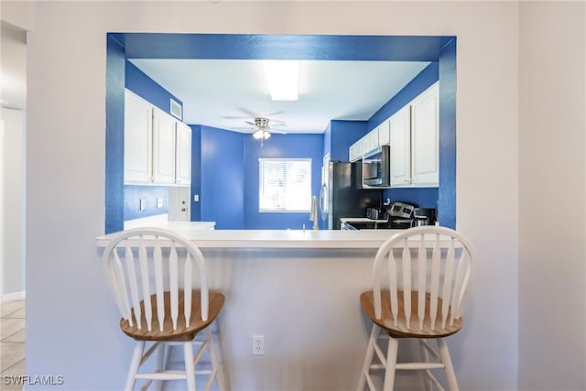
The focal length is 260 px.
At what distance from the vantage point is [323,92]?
3.12 meters

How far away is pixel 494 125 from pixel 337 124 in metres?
3.19

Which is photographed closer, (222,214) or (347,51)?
(347,51)

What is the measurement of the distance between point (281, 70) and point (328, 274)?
1.82 metres

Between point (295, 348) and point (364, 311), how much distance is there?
461 millimetres

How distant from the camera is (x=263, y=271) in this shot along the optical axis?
1.43m

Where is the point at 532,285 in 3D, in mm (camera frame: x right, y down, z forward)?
(1223, 458, 1338)

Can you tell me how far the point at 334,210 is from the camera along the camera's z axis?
12.5 ft

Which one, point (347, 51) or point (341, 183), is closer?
point (347, 51)

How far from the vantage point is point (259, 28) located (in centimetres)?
142

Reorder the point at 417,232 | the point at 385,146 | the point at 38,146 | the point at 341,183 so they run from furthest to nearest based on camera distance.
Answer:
the point at 341,183, the point at 385,146, the point at 38,146, the point at 417,232

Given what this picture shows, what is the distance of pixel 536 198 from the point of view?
1304 mm

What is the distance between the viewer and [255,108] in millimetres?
3752

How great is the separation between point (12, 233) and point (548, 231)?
4.64m

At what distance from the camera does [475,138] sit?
1.43 metres

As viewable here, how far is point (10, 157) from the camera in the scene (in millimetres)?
2879

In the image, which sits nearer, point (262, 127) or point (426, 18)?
point (426, 18)

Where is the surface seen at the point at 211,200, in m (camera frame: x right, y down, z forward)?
(-1.53, 0.09, 4.96)

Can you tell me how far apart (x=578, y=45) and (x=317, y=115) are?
3.29 meters

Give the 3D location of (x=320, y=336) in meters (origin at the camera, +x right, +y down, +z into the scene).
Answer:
(0.15, 0.77, 1.44)

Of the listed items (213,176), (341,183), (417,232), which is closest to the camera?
(417,232)

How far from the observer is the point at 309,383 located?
1444 mm

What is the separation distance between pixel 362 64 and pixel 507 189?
1564 mm
